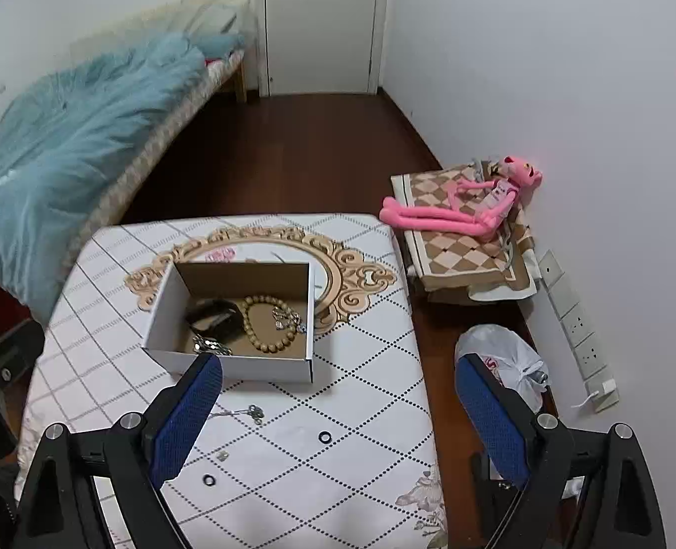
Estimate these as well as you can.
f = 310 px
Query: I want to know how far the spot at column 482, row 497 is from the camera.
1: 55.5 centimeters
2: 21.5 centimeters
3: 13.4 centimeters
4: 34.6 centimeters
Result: 1: 55.5 centimeters
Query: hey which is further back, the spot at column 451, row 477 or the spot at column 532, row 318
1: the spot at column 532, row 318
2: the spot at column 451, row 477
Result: 1: the spot at column 532, row 318
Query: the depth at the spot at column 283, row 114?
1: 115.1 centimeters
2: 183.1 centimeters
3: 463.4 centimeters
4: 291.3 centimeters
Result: 2: 183.1 centimeters
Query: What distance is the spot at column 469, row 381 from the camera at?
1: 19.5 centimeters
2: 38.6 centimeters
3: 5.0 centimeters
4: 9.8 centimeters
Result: 4: 9.8 centimeters
